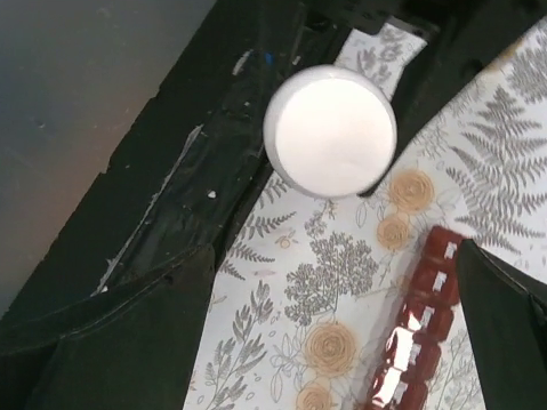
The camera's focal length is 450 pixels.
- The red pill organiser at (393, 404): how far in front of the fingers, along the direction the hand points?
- 1.0 centimeters
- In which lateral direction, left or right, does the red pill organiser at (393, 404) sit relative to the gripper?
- Right
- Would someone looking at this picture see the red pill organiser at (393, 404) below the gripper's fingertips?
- Yes
